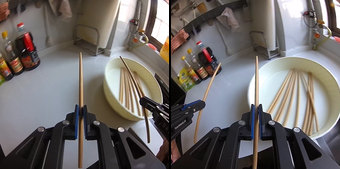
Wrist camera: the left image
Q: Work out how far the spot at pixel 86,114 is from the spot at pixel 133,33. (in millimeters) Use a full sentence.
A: The straight-line distance between the spot at pixel 86,114 and the spot at pixel 133,33 is 655mm.
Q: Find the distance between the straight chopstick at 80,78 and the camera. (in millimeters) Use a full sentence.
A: The picture puts the straight chopstick at 80,78 at a depth of 151mm.
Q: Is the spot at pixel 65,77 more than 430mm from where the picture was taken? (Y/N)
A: N.
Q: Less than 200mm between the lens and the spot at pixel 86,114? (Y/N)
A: Y.
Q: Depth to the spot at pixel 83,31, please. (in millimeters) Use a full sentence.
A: Looking through the camera, the spot at pixel 83,31 is about 420mm away.
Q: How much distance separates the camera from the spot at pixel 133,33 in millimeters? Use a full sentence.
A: The spot at pixel 133,33 appears at a camera distance of 425mm.
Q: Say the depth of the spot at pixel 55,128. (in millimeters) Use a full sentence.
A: The camera sees the spot at pixel 55,128 at a depth of 65mm.
